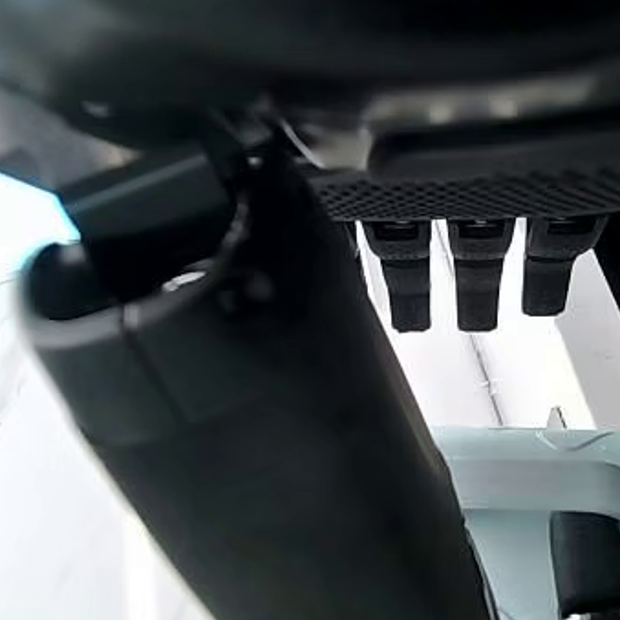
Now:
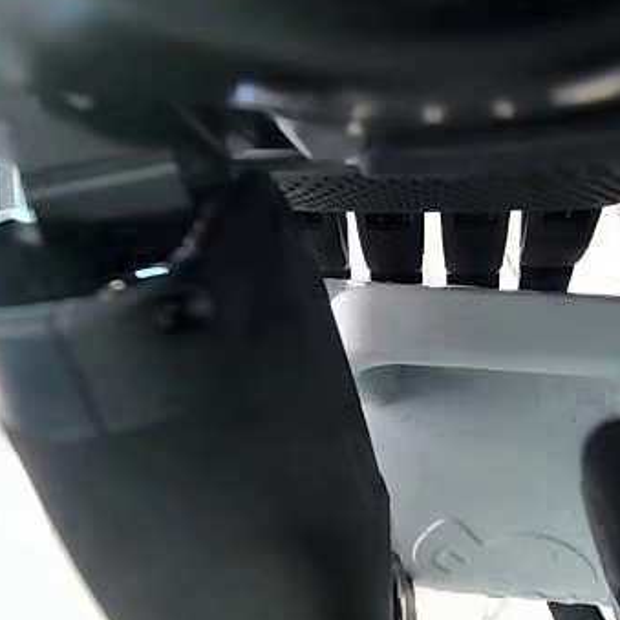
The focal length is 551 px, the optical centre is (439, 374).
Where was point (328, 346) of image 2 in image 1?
on the gripper
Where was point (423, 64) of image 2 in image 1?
on the gripper
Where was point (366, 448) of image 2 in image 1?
on the gripper
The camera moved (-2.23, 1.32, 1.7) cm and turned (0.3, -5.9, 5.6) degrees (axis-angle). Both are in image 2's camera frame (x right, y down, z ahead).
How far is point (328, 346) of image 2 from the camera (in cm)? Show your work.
In image 1: it moves with the camera, so can't triangulate
Depth ≈ 5.9 cm
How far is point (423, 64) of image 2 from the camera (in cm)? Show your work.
In image 1: it moves with the camera, so can't triangulate
Depth ≈ 4.8 cm
